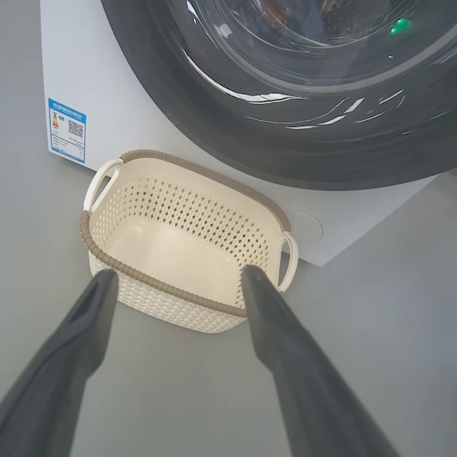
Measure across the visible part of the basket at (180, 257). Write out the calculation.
True size ≈ 22.8 cm
Endpoints: (157, 317), (214, 172)
Apparent size = √((214 - 157)² + (317 - 172)²) = 156 px
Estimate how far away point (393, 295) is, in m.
0.636
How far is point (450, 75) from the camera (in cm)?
29.7
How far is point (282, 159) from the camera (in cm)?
39.5
